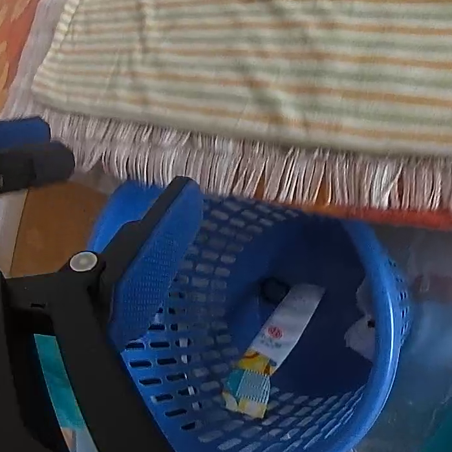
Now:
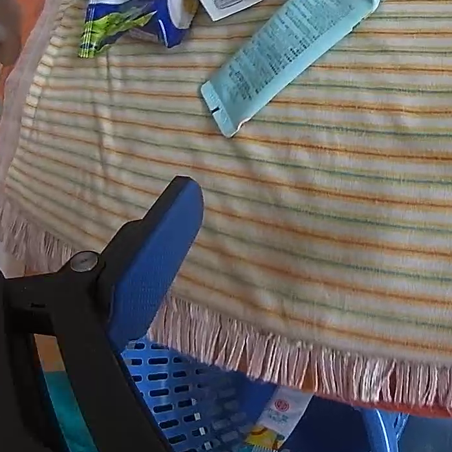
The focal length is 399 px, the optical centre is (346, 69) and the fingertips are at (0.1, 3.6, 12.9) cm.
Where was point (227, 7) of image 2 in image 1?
out of view
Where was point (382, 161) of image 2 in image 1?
[390, 4]
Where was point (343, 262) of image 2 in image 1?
[358, 75]
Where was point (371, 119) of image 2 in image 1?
out of view
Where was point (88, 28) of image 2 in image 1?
out of view
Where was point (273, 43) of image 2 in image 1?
out of view
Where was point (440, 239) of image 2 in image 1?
[438, 54]
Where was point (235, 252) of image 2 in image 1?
[265, 79]
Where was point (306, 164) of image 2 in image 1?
[330, 9]
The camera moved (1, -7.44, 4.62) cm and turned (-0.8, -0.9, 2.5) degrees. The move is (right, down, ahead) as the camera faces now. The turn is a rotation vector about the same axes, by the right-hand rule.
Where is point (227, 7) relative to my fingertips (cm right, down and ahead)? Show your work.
Match in image 1: out of view, so can't triangulate
Estimated depth: about 20.6 cm
Right of the camera: about -6.4 cm
Down from the camera: about -3.3 cm
From the fingertips = (right, down, depth) - fingertips = (-6.4, -3.3, 20.6) - (0.1, 3.6, 12.9) = (-6.5, -6.9, 7.7) cm
Would closing now pinch that exact spot? no
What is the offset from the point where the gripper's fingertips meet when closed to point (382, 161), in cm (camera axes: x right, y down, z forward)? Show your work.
Match in image 1: (390, 4)
Lens distortion: small
With the camera's turn undone = (390, 4) rotated by (0.8, 0.9, -2.5) degrees = (393, -4)
Shift in y = -4 - 161 = -165 px
Pixels from centre = -4 - 69 = -73 px
Depth = (focal length * move down - pixels from centre * move ahead) / shift = (399 * (-7.44) - (-73) * 4.62) / (-165) = (-2968.56 - (-337.26)) / (-165) = -2631.3 / (-165) = 15.9 cm
Right of the camera = (x - centre x) * depth / focal length = (382 - 346) * 15.9 / 399 = 1.4 cm
Down from the camera = (y - centre y) * depth / focal length = (161 - 69) * 15.9 / 399 = 3.7 cm
From the fingertips = (right, down, depth) - fingertips = (1.4, 3.7, 15.9) - (0.1, 3.6, 12.9) = (1.3, 0.1, 3.0) cm
Would closing now pinch that exact spot? no
